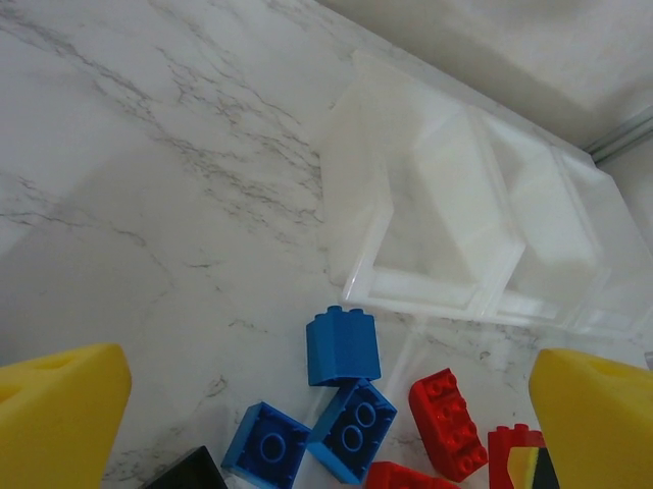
The 3D distance between the containers located at column 418, row 295 and the red brick located at column 448, row 420 comes to 8.1 centimetres.
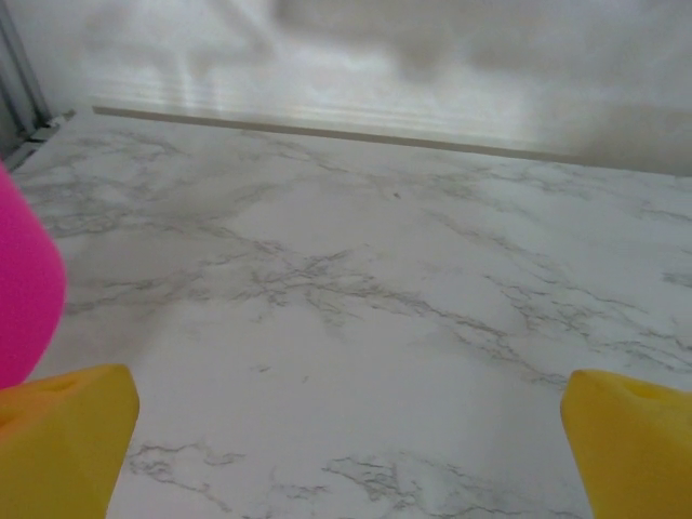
The 3D distance between point column 502, row 311 and point column 542, row 204 comes to 15.2 centimetres.
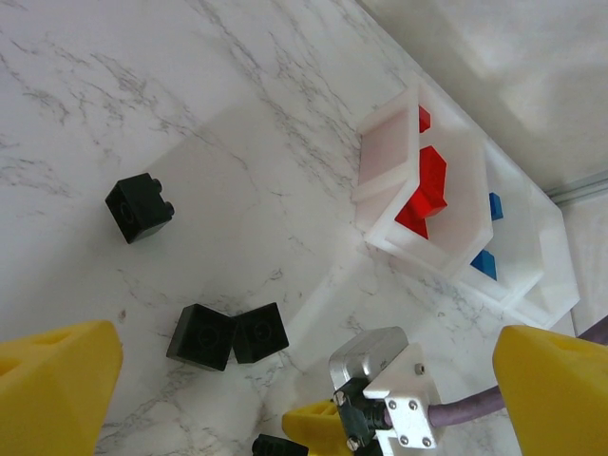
The 3D distance between point column 92, row 197 and the marble table located at column 190, row 95 comes to 11.7 centimetres.
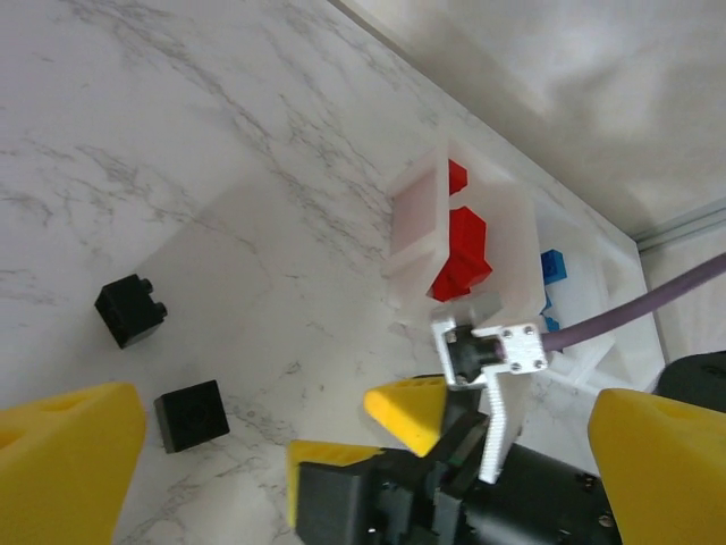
The 3D distance between point column 202, row 39 and the red-filled container located at column 408, row 221 comes to 23.9 centimetres.
